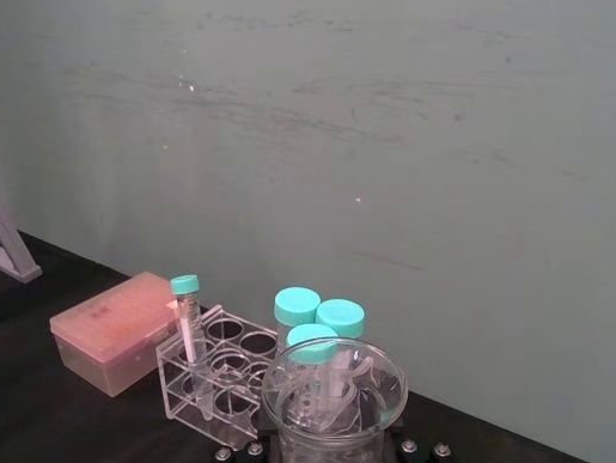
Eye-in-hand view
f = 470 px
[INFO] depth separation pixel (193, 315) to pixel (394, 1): 8.2 inches
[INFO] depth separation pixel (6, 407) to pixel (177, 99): 16.7 inches
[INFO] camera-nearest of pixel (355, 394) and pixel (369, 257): Pixel (355, 394)
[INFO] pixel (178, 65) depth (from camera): 31.4 inches
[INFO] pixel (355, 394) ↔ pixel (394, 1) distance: 21.7 inches
